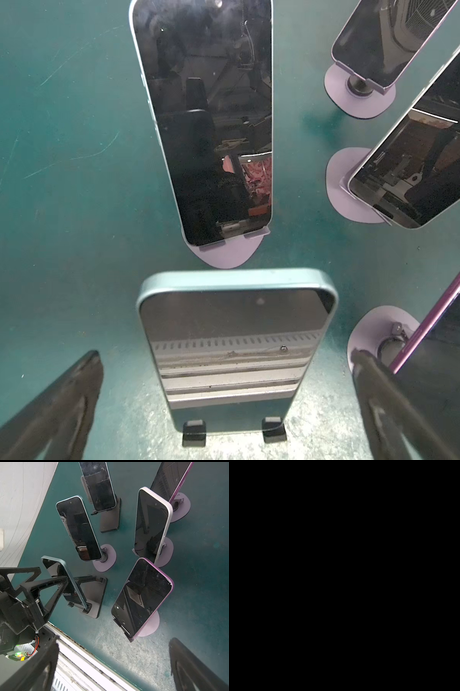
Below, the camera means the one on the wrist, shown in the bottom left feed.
From where the picture was taken, point (110,537) is about 413 mm away.
The estimated depth of the black phone stand at (94,599) from the camera is 385 mm.
As for the lilac stand at (152,626) and the purple phone at (142,597), the farther away is the lilac stand.
